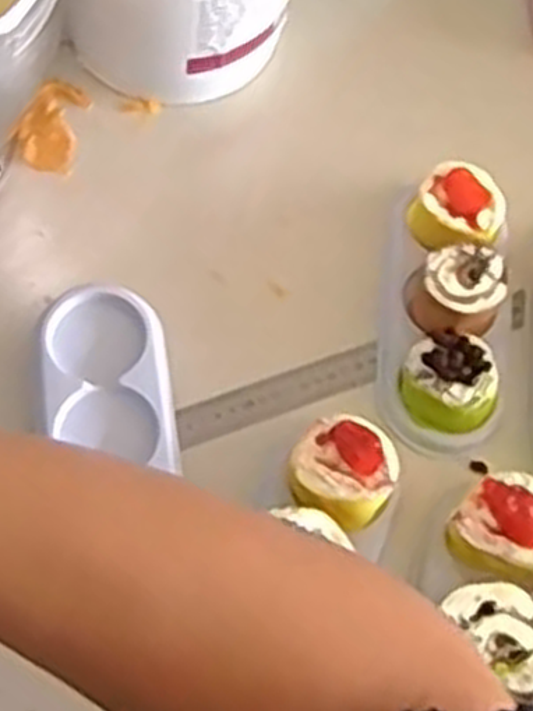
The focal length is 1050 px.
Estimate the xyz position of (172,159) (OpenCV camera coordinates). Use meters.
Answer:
(-0.072, -0.150, 0.796)

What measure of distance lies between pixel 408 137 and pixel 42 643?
0.611 metres

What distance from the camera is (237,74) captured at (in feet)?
2.724

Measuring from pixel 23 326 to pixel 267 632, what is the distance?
46.0 centimetres

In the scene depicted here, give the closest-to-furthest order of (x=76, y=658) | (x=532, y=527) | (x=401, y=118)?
(x=76, y=658) < (x=532, y=527) < (x=401, y=118)

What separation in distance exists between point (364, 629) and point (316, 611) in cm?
1.5

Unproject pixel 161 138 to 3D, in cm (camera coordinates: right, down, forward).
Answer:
(-8.1, -16.8, 80.2)

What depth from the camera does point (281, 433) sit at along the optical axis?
0.708 m

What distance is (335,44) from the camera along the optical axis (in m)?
0.852

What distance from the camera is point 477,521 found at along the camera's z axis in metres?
0.639

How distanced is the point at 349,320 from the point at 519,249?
0.140 meters

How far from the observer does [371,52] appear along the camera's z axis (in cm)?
85.0

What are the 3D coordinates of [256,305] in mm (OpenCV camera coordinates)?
(-8, -36, 744)

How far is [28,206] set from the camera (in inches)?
30.10

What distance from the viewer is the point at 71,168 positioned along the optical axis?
781 mm

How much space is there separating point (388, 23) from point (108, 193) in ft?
0.926

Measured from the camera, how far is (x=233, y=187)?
0.793 meters

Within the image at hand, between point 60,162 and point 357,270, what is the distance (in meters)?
0.237

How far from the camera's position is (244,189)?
793mm

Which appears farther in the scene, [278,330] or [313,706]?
[278,330]

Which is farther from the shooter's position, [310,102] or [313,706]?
[310,102]

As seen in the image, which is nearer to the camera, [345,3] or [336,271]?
[336,271]

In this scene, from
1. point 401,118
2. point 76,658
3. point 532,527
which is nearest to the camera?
point 76,658
